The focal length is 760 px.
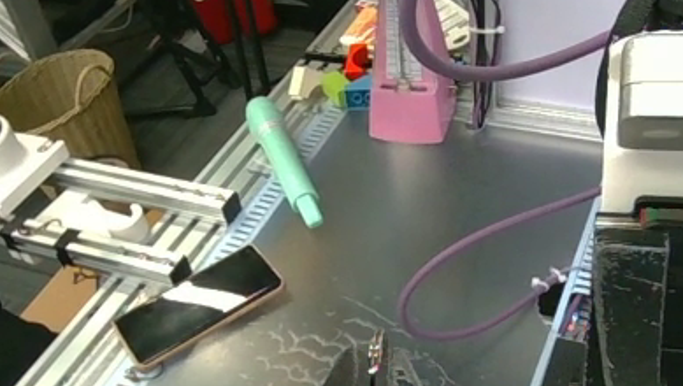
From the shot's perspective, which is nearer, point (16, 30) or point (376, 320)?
point (376, 320)

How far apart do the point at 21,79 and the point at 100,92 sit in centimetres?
28.2

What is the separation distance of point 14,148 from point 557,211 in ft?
2.084

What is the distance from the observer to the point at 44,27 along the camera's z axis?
234.3 cm

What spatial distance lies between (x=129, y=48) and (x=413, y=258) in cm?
227.8

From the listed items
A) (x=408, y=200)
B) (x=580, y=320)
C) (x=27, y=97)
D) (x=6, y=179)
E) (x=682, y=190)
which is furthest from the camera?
(x=27, y=97)

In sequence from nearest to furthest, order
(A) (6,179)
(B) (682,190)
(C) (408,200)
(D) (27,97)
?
(B) (682,190) → (C) (408,200) → (A) (6,179) → (D) (27,97)

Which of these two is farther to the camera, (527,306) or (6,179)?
(6,179)

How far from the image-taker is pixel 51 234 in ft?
2.836

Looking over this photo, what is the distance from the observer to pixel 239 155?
3.187 ft

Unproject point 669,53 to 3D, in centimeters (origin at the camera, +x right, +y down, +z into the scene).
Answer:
(8.7, -3.7, 20.1)

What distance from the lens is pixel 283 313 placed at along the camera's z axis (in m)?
0.755

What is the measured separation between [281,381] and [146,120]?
201.8cm

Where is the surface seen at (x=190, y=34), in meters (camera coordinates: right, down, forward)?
(-0.541, -0.567, 2.831)

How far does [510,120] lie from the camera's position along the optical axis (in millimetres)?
946

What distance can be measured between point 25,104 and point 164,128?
17.37 inches

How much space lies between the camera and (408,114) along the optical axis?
92.4 cm

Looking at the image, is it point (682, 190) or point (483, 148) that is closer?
point (682, 190)

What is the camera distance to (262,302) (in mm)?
762

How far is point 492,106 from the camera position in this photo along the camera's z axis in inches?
38.09

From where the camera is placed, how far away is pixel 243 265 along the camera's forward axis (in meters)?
0.797

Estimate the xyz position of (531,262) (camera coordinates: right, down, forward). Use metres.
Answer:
(0.193, 0.071, 0.760)

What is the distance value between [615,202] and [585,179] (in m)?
0.632
